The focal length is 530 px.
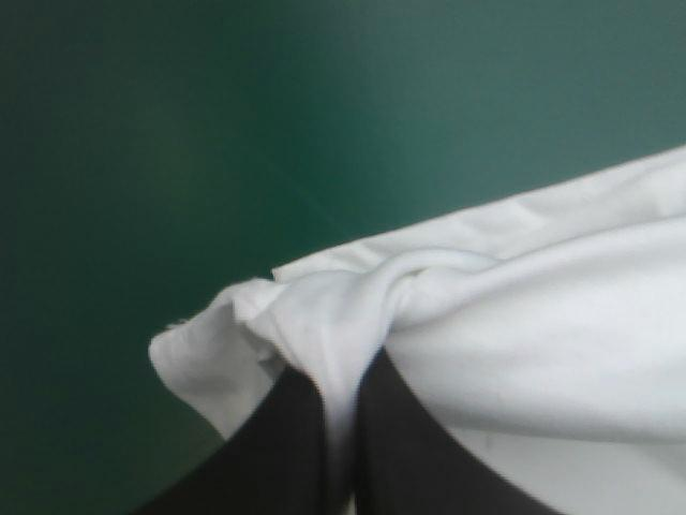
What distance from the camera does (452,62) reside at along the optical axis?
0.232 metres

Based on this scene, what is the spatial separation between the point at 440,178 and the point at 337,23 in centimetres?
8.9

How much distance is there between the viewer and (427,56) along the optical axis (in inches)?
9.23

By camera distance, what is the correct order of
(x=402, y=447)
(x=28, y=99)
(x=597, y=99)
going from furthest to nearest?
(x=28, y=99) > (x=597, y=99) > (x=402, y=447)

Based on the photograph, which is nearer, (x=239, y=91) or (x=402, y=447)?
(x=402, y=447)

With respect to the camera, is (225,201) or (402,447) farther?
(225,201)

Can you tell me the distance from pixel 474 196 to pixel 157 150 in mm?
152

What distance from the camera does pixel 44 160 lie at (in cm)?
27.3

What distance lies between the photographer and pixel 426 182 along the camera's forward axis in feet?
0.746

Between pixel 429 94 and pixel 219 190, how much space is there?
0.344ft

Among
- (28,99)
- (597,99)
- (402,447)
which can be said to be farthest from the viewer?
(28,99)

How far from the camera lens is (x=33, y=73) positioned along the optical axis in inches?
11.10

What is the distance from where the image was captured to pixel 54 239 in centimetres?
26.5

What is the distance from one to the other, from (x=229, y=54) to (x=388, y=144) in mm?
91

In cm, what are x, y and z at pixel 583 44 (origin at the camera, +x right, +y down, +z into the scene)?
(10.1, -7.7, 22.1)

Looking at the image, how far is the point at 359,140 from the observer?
0.236 m

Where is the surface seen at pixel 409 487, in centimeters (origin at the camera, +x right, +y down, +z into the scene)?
(0.8, 3.0, 6.3)

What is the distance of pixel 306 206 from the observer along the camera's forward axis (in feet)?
0.779

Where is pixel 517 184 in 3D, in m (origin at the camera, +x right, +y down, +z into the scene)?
(0.073, -0.019, 0.219)

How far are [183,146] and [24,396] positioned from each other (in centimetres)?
14.2

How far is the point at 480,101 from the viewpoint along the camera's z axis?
0.227m

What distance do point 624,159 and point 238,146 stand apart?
0.540 ft
